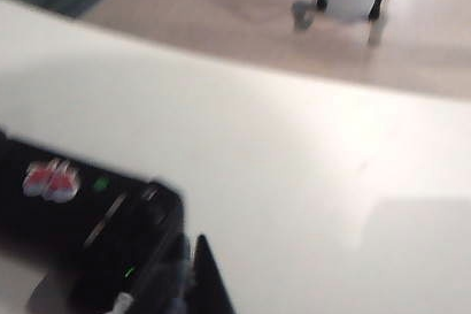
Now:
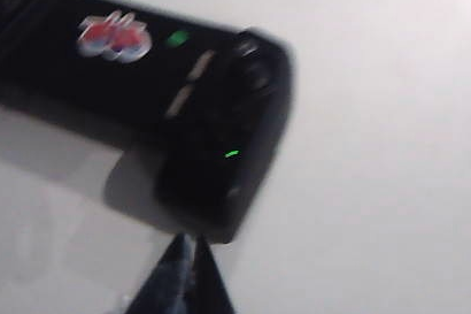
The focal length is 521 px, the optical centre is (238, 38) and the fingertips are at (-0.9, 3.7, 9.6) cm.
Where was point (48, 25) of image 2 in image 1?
[2, 169]
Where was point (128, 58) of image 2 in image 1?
[61, 198]
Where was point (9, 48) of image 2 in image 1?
out of view
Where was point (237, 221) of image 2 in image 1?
out of view
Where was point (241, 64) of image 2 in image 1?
[145, 206]
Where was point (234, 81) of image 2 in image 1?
[138, 218]
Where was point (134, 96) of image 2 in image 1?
[62, 227]
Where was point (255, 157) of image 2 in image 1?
[148, 274]
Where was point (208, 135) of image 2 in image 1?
[112, 258]
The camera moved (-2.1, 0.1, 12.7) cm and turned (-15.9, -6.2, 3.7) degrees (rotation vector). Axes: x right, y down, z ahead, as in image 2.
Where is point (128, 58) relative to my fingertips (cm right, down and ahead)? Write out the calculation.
Match in image 1: (61, 198)
Lens distortion: small
Corrected for the turn = (61, 198) rotated by (15.9, 6.2, -3.7) degrees = (134, 55)
Disparity in x = 134 − 128 = 6 px, too small to triangulate
Depth ≈ 29.5 cm
Right of the camera = (x − centre x) × depth / focal length = (128 − 238) × 29.5 / 521 = -6.2 cm
Down from the camera = (y − centre y) × depth / focal length = (58 − 38) × 29.5 / 521 = 1.1 cm
Offset = (right, down, depth) − fingertips = (-6.2, 1.1, 29.5) − (-0.9, 3.7, 9.6) = (-5.3, -2.6, 19.9) cm
Would the fingertips close on that exact spot? no
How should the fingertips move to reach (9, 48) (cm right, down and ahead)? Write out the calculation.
Match in image 1: out of view, so can't triangulate
Depth ≈ 29.8 cm
Right of the camera = (x − centre x) × depth / focal length = (9 − 238) × 29.8 / 521 = -13.1 cm
Down from the camera = (y − centre y) × depth / focal length = (48 − 38) × 29.8 / 521 = 0.6 cm
Offset = (right, down, depth) − fingertips = (-13.1, 0.6, 29.8) − (-0.9, 3.7, 9.6) = (-12.2, -3.1, 20.2) cm
Would the fingertips close on that exact spot? no
